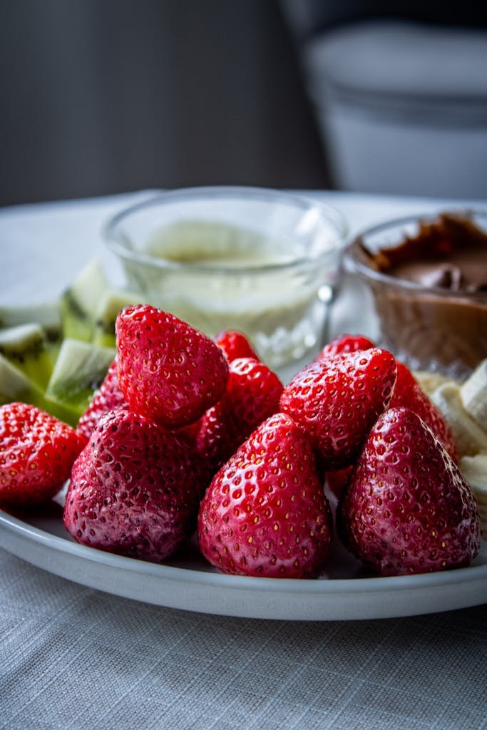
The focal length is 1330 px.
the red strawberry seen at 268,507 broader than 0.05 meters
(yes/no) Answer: no
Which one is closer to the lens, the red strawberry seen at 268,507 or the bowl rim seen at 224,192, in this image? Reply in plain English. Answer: Comparing the red strawberry seen at 268,507 and the bowl rim seen at 224,192, the smaller distance from the camera belongs to the red strawberry.
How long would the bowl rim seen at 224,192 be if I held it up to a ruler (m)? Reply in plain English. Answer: The true length of the bowl rim seen at 224,192, not its pixel size, is 0.093 meters.
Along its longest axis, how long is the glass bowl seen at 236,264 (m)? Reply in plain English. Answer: Tip to tip, the glass bowl seen at 236,264 measures about 0.088 meters.
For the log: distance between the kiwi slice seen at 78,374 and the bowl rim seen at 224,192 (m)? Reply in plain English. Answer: The 3D distance between the kiwi slice seen at 78,374 and the bowl rim seen at 224,192 comes to 0.171 meters.
